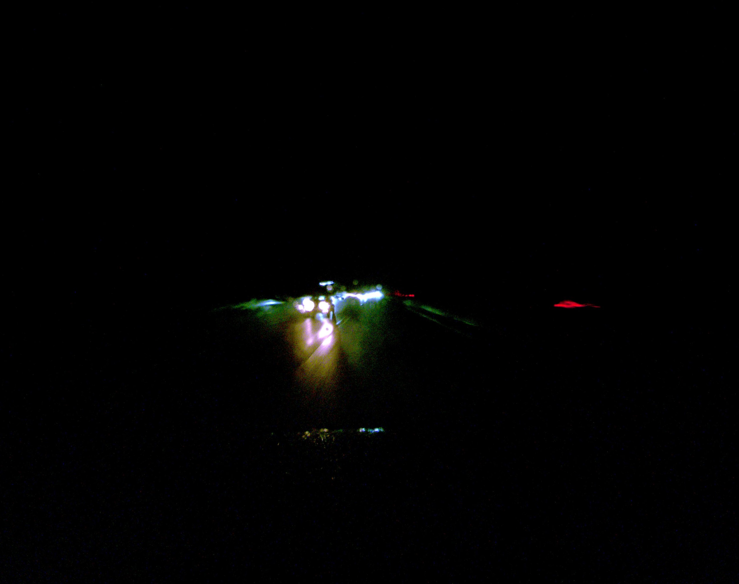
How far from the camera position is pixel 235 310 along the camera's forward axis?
1079 inches

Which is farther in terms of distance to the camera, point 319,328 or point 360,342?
point 319,328

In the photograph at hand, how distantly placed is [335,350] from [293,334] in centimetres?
375

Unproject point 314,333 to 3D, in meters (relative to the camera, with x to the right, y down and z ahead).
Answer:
(-2.41, 1.64, 11.13)

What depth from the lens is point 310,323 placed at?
47.5 ft

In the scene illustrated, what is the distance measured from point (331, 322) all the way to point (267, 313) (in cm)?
1078

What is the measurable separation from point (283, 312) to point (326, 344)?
664 inches

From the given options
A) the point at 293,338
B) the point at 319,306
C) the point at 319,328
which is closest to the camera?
the point at 293,338

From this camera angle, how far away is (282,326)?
13537 millimetres

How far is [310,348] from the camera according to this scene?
8.01 m

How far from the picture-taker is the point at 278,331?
39.0 feet

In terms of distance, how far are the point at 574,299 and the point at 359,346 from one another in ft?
163

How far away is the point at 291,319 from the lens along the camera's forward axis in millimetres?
17086

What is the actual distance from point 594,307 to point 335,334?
19859 mm

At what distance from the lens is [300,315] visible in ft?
66.8

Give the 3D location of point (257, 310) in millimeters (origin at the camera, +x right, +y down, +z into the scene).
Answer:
(-12186, 1704, 27738)

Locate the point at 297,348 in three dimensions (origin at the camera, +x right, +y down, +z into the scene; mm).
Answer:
(-2258, 1650, 7957)

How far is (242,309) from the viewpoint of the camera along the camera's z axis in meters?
25.2

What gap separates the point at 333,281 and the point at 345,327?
3147 cm

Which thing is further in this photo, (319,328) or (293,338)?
(319,328)

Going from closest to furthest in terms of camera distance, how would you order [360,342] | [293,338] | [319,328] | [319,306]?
[360,342], [293,338], [319,328], [319,306]

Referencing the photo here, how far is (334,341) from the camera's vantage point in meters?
8.90
